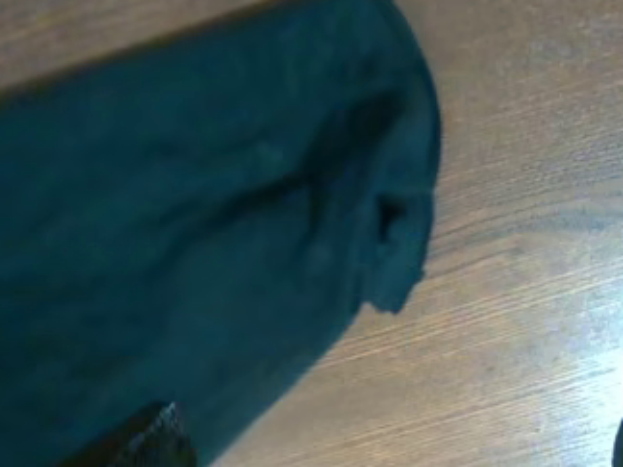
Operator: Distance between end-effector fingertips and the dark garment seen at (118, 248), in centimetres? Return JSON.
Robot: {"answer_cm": 26.0}
